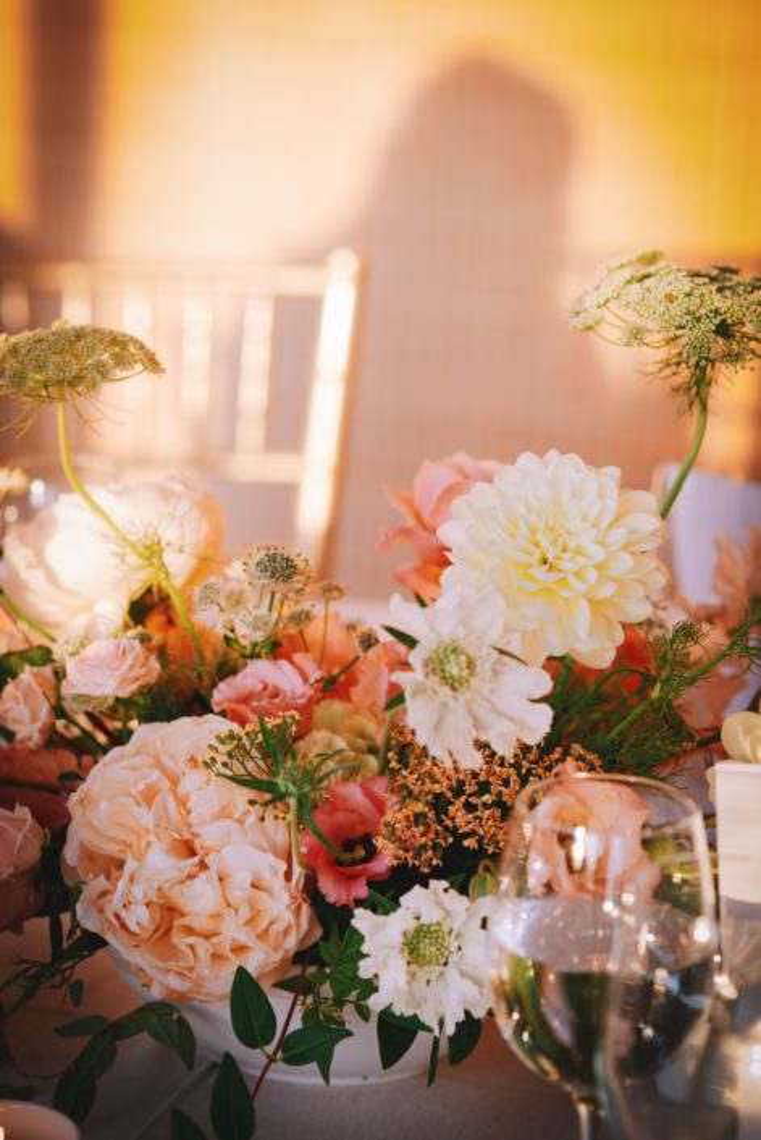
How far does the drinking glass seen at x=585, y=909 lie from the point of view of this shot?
66.8 centimeters
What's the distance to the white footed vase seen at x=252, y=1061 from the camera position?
80.2 centimeters
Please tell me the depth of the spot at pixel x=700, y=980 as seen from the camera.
66.4 centimeters
